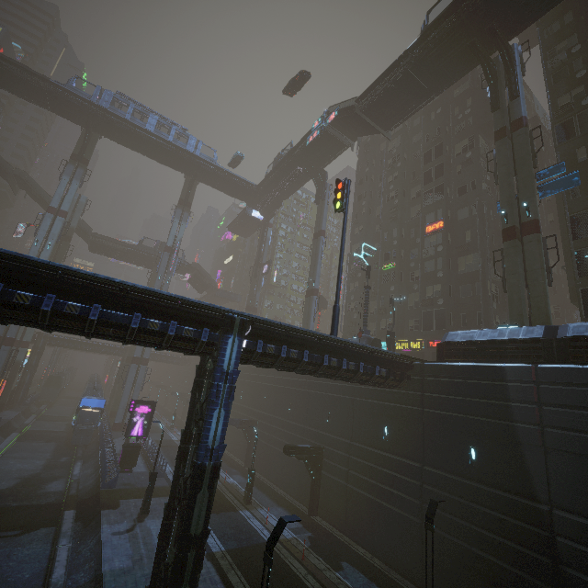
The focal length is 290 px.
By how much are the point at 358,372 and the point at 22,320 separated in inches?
595

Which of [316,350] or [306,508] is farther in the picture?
[306,508]

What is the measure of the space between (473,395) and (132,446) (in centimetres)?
2788

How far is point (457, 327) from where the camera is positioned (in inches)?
1156

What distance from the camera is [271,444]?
101 ft

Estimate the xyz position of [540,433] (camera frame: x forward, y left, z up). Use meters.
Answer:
(13.38, -11.22, -6.33)

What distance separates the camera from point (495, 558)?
13.6 meters

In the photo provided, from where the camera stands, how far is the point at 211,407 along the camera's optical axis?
40.0 ft

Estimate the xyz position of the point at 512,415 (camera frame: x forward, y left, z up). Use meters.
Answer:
(14.36, -10.66, -5.95)

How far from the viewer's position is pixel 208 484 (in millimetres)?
11539

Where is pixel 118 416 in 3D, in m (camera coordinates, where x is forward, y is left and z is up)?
(40.62, 24.31, -16.95)

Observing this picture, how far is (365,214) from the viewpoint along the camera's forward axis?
144ft

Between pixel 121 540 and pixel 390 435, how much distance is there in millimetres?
16873

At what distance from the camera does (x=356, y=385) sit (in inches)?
922

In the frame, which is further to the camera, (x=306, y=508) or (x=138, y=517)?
(x=306, y=508)

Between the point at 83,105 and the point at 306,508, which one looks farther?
the point at 83,105

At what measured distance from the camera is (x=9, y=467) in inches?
1045

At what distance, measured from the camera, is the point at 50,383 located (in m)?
56.8

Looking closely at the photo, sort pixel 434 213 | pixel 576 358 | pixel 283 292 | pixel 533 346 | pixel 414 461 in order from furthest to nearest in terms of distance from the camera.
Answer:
pixel 283 292
pixel 434 213
pixel 414 461
pixel 533 346
pixel 576 358

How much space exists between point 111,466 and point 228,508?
11420 mm

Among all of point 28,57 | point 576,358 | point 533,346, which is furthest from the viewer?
point 28,57

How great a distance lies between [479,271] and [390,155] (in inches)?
902

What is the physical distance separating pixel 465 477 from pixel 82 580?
64.6 ft
